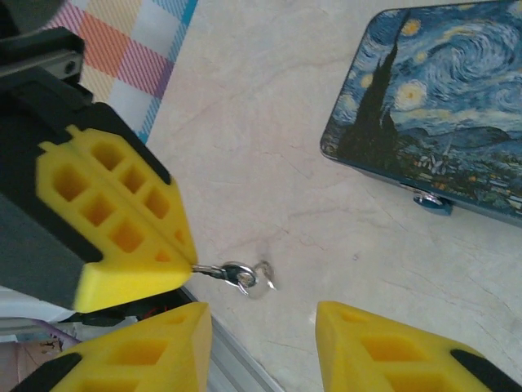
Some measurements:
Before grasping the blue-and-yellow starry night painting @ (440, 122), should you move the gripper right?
Yes
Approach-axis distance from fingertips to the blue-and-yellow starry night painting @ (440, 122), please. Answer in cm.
14.7
